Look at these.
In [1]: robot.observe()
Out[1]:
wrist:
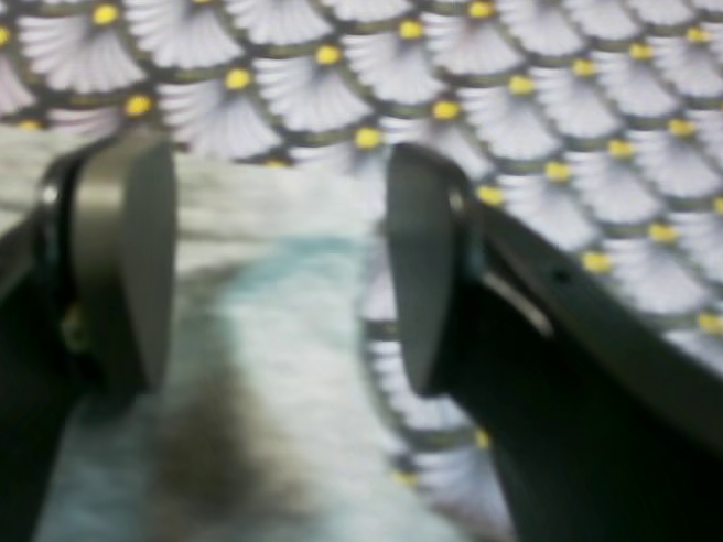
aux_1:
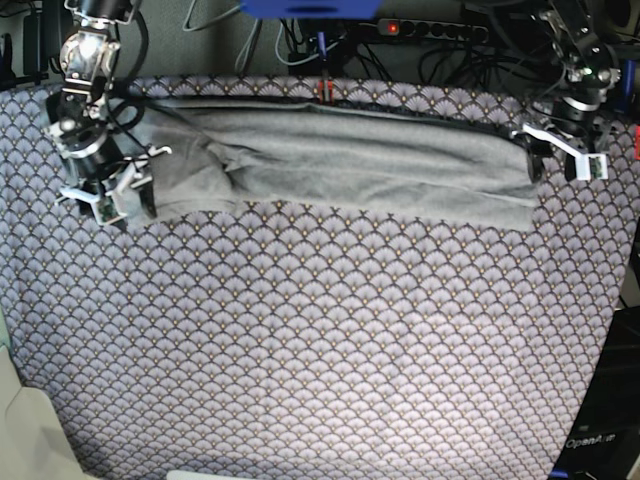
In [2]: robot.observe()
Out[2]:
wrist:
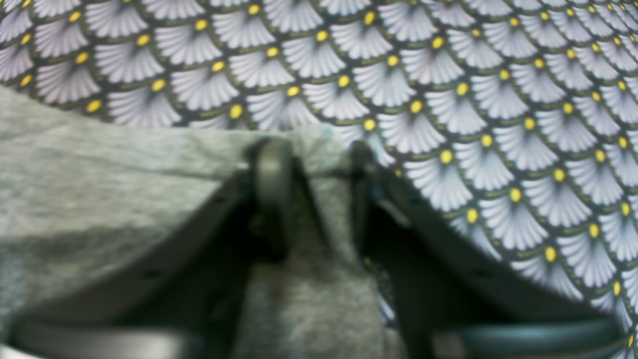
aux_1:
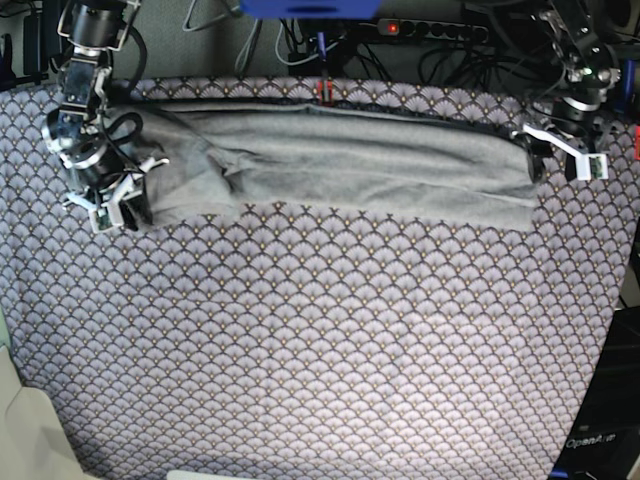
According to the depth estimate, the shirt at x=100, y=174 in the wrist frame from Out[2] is 10.1 centimetres from the camera.
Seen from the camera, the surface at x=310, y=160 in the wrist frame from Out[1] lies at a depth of 15.7 centimetres.
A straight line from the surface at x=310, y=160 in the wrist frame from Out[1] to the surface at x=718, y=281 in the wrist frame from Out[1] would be 13.1 centimetres long.
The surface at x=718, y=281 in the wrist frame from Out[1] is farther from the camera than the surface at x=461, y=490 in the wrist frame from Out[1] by 4.5 centimetres.
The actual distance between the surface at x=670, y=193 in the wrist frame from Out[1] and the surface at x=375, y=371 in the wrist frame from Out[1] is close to 11.4 centimetres.
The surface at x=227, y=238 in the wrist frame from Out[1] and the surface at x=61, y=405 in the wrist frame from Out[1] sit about 6.5 centimetres from each other.
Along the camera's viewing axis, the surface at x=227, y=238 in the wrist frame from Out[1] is 14.5 centimetres out.
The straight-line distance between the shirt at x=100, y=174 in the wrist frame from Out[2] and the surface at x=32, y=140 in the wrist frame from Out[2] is 3.0 centimetres.
